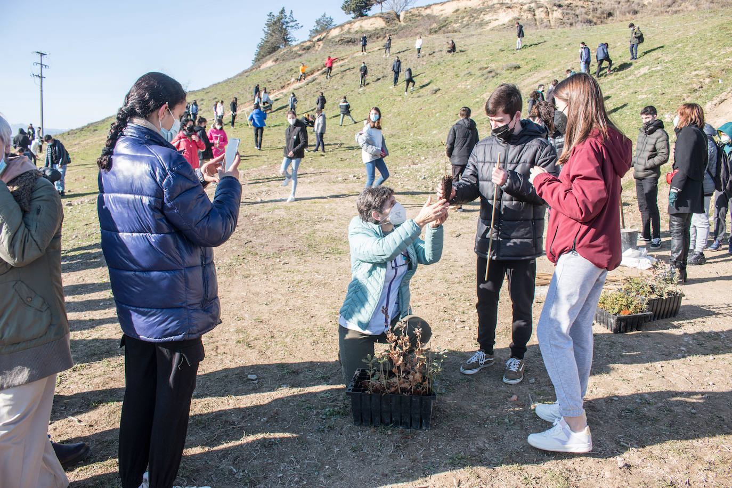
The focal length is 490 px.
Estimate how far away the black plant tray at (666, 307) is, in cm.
455.1
